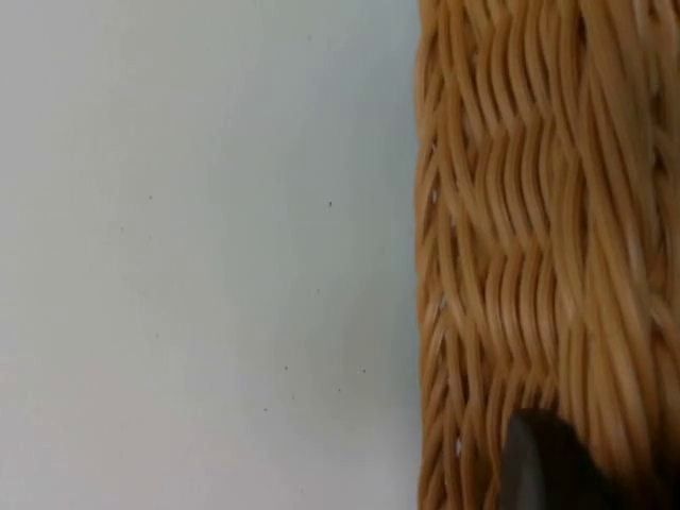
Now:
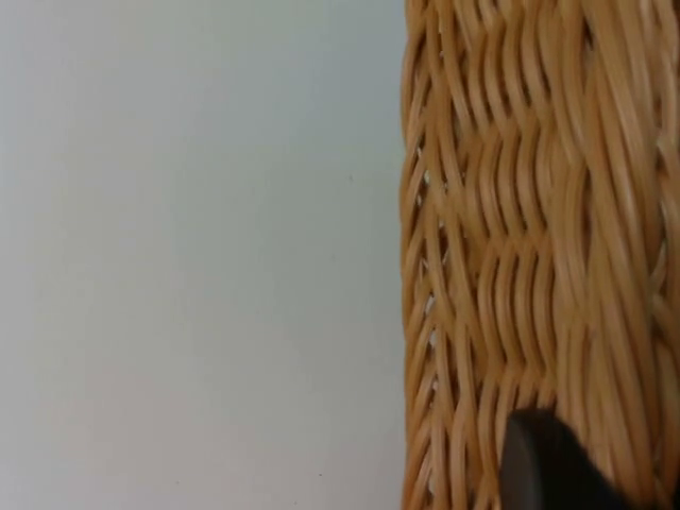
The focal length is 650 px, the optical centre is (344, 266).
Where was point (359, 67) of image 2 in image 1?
out of view
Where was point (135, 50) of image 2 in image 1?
out of view
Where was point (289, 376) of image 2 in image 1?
[94, 64]
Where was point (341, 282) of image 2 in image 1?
out of view
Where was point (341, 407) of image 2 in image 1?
[169, 103]
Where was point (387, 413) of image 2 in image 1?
[228, 111]
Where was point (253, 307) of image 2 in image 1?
out of view
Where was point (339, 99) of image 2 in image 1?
out of view
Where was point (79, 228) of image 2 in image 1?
out of view
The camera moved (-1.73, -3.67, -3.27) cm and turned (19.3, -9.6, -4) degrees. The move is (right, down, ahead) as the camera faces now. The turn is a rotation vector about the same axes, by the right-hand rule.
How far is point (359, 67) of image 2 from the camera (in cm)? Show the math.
Same point in image 1: out of view, so can't triangulate
Depth: about 30.6 cm
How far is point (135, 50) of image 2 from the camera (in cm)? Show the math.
Same point in image 1: out of view, so can't triangulate
Depth: about 25.6 cm
